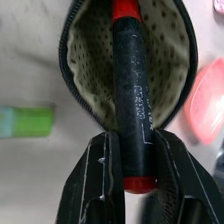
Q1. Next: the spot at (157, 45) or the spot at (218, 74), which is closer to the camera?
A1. the spot at (157, 45)

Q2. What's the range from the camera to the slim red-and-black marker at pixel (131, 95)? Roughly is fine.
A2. 99 mm

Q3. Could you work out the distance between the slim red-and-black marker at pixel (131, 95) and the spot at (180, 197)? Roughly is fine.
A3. 54 mm

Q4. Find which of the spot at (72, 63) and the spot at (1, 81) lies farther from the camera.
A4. the spot at (1, 81)

